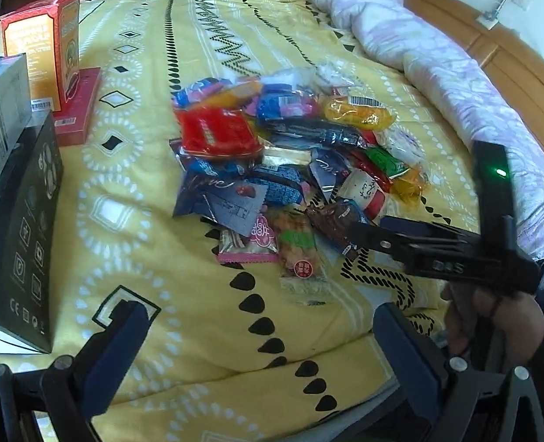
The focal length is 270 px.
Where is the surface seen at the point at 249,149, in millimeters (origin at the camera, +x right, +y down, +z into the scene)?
(-22, -71, 260)

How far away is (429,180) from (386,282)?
0.284 m

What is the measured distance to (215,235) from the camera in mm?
221

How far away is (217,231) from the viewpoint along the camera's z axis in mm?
223

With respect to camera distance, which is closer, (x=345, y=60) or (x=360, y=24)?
(x=345, y=60)

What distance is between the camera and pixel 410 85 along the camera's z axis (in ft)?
1.937

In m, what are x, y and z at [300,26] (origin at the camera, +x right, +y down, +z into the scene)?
(0.112, -0.688, 0.768)

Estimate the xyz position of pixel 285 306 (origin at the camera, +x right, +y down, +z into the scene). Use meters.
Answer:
(0.010, 0.063, 0.192)

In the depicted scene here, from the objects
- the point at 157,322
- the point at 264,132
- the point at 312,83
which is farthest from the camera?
the point at 312,83

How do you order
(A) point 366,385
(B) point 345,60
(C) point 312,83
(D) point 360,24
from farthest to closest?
1. (D) point 360,24
2. (B) point 345,60
3. (C) point 312,83
4. (A) point 366,385

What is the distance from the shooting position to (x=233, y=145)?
9.87 inches

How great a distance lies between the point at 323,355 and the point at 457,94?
0.619 meters

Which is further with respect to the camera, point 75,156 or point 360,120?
point 360,120

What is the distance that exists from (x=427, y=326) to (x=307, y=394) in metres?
0.163

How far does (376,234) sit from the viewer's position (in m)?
0.190

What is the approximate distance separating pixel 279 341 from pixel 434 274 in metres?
0.115

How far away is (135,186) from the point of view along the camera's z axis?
224mm

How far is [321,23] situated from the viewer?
0.822 m

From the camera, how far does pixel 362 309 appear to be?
0.202 metres

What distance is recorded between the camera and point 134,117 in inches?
10.94

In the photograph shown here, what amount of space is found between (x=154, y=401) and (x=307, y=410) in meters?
0.110

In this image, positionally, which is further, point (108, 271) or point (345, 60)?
point (345, 60)

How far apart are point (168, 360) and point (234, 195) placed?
13.7 cm
